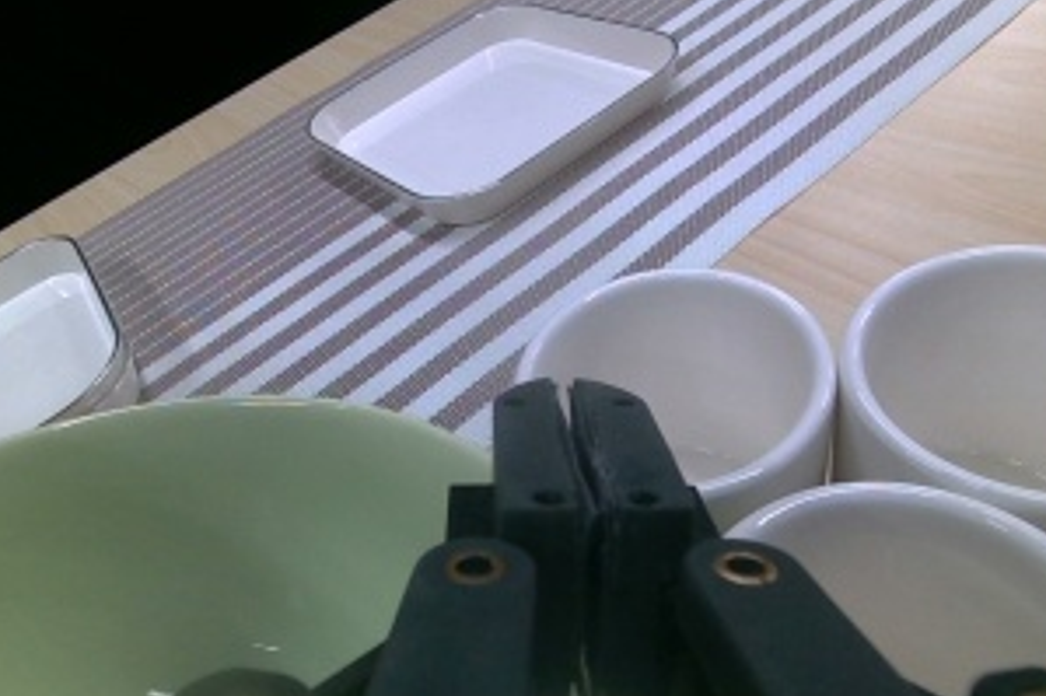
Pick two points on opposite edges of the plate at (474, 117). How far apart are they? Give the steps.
True size ≈ 14.7 cm
Edges: (379, 180), (617, 21)
Size in pixels = √((617 - 379)² + (180 - 21)²) = 286 px
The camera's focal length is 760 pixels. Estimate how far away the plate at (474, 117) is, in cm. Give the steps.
Distance from the camera = focal length · true size / size in pixels = 760 · 14.7 / 286 = 39.1 cm
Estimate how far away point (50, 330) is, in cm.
35.0
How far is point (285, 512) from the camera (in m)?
0.170
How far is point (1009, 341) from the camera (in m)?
0.159
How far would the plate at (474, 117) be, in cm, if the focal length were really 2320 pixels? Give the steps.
Distance from the camera = focal length · true size / size in pixels = 2320 · 14.7 / 286 = 119.2 cm
